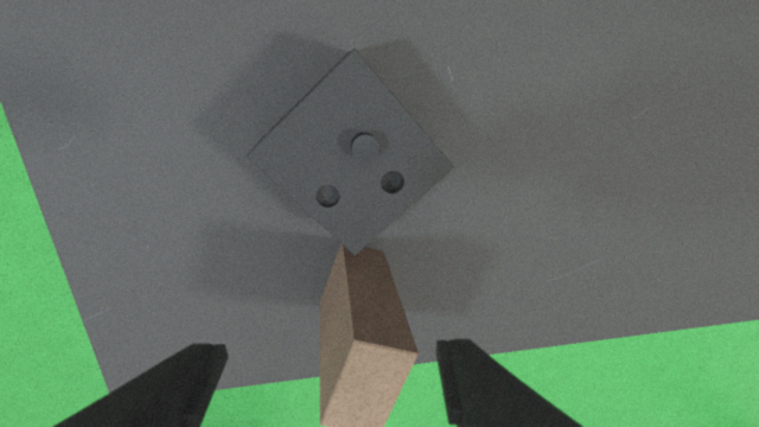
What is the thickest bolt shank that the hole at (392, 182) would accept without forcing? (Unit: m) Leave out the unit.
0.012
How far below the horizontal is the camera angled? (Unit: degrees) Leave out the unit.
68
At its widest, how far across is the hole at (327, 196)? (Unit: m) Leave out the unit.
0.012
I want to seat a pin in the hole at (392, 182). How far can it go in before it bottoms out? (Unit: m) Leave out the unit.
0.008
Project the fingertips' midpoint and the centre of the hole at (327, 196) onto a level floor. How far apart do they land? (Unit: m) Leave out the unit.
0.004
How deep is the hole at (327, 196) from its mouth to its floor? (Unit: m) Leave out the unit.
0.005
